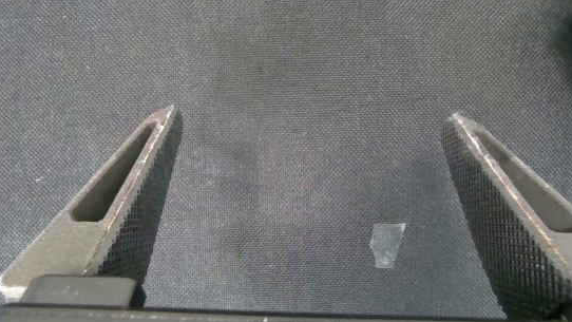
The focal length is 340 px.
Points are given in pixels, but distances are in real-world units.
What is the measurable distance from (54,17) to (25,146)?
2.88 inches

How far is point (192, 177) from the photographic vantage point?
18.7 centimetres

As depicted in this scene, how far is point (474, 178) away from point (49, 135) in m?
0.20

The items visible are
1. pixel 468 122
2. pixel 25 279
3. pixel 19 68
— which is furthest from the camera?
pixel 19 68

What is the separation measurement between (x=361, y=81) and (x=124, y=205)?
0.482 feet

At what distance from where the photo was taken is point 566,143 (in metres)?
0.20

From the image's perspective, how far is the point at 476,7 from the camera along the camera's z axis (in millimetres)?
194

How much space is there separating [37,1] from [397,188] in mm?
226

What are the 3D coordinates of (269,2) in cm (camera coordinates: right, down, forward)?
(-0.9, -8.8, 19.0)

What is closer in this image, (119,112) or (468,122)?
(468,122)

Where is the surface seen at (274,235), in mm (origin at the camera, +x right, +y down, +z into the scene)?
(-6, 42, 190)

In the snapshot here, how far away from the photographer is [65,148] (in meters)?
0.18

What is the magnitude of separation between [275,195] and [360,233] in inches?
2.03

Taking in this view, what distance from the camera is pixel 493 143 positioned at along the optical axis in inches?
4.13

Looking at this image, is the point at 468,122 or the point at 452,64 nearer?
the point at 468,122

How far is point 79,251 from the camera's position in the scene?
0.07m

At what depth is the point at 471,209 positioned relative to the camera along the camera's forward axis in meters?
0.11

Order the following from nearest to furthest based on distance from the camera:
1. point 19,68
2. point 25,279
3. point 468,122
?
point 25,279 < point 468,122 < point 19,68

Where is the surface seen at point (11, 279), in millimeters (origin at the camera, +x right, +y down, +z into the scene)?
(-55, 24, 65)

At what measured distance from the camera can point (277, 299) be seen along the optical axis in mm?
189

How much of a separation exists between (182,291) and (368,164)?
126mm

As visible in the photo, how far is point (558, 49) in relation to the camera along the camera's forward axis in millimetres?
196
